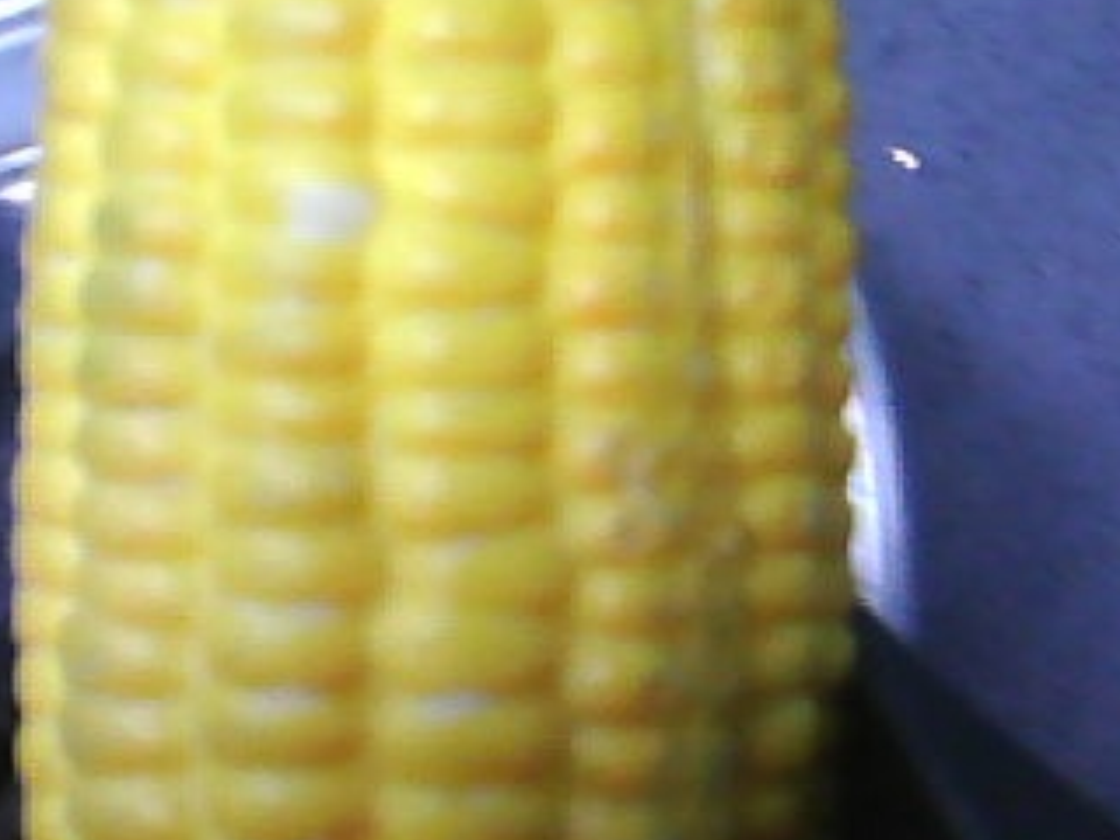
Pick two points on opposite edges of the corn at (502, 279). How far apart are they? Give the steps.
Physical size ≈ 4.1 cm
Edge pixels: (33, 279), (848, 279)
Size in the image = 848 - 33 = 815 px
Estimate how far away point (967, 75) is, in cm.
40.3
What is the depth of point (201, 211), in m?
0.077
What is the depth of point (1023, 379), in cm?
37.0
